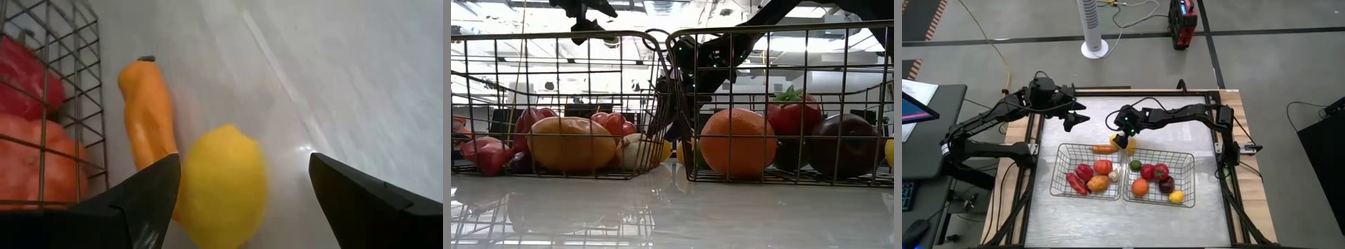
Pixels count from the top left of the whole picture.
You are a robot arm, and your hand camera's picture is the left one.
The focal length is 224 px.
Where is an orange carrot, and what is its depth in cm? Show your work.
Location: (147, 118)
Endpoints: (124, 117), (172, 109)
Size in pixels = sqrt((172 - 124)**2 + (117 - 109)**2) = 49 px
Actual size ~ 3.4 cm
Depth = focal length * actual size / size in pixels = 224 * 3.4 / 49 = 15.5 cm
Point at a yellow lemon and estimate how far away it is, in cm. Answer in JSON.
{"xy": [221, 183], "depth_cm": 11.0}
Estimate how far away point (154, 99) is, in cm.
15.4
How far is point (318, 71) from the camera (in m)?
0.161
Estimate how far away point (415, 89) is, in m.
0.140
